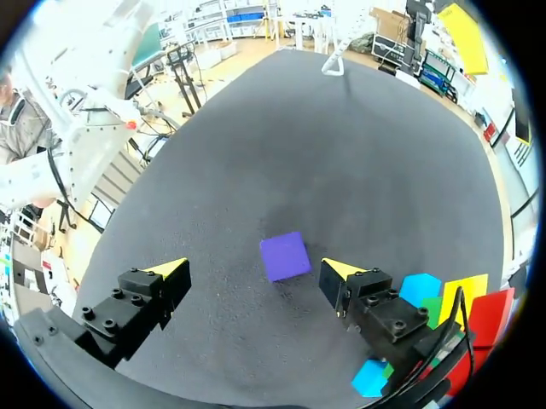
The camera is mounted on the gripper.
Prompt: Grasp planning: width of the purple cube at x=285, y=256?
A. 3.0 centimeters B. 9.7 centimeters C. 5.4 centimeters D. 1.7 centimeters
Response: A

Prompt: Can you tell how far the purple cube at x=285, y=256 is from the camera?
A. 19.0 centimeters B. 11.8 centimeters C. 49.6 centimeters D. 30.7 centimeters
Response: B

